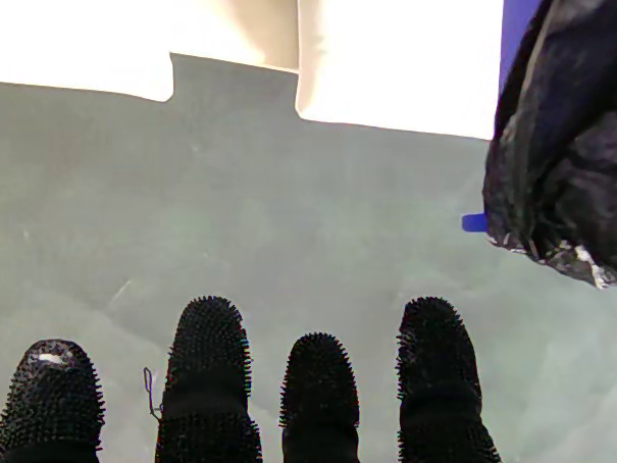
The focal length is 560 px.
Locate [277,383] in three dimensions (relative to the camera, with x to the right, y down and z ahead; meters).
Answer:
(-0.028, 0.144, 0.517)

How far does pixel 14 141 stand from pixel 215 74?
0.172 meters

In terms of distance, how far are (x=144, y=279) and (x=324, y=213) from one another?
0.184 meters

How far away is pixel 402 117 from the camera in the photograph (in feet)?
1.966

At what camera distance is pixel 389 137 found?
23.42 inches

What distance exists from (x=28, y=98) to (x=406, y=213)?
0.364m

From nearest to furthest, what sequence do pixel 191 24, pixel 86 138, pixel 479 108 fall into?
pixel 86 138
pixel 191 24
pixel 479 108

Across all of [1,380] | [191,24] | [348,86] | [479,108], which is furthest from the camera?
[479,108]

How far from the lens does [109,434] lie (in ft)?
1.459

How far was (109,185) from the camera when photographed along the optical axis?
45.7 centimetres

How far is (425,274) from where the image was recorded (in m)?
0.600

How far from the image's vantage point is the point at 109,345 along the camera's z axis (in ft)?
1.472

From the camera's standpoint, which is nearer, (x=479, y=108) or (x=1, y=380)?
(x=1, y=380)

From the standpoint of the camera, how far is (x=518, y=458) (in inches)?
24.54

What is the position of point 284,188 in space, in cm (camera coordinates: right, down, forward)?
(-2.2, -4.0, 53.2)

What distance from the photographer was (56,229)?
437mm

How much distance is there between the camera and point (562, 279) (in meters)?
0.682

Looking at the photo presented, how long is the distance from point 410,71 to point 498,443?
426mm

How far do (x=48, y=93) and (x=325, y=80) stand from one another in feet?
0.815

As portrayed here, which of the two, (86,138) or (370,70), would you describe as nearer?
(86,138)

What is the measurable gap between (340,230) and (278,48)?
0.593ft

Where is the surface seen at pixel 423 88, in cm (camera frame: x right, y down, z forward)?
(12.5, -15.3, 61.4)
